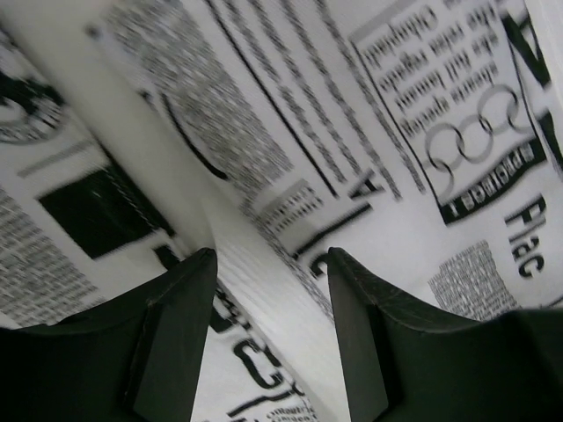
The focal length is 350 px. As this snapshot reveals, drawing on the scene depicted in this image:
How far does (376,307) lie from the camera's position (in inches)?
3.18

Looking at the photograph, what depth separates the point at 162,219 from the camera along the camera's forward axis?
13.7cm

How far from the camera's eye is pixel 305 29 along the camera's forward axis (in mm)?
120

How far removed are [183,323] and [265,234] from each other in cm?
5.7

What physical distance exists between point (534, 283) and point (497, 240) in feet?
0.145

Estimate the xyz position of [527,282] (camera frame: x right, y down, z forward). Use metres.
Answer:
(0.136, 0.037, 0.190)

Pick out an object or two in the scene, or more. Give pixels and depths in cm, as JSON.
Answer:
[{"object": "cloth", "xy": [265, 291], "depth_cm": 16.0}]

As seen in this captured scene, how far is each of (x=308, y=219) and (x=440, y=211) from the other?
0.208 ft

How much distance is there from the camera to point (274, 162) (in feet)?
0.448

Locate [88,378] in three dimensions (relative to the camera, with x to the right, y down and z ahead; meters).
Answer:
(-0.032, 0.027, 0.056)

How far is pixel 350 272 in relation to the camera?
108mm

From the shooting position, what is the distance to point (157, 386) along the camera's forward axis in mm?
81

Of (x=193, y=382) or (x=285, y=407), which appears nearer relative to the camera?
(x=193, y=382)

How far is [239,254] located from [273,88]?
7.0 cm

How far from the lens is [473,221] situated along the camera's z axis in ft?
0.545

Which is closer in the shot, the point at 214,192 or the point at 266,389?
the point at 214,192

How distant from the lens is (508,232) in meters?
0.173

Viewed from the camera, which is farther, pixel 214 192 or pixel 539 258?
pixel 539 258
